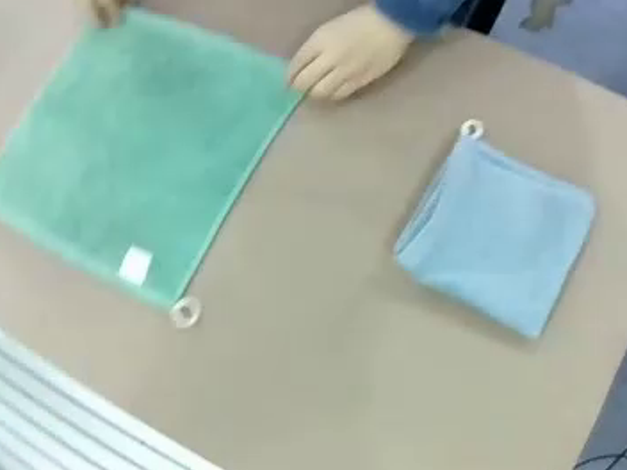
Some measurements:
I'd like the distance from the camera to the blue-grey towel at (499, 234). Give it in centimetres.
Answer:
64.8 cm.
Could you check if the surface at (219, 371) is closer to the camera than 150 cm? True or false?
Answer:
True.
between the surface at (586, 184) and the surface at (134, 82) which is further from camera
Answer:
The surface at (134, 82).
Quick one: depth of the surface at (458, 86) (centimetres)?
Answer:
74.9 cm.
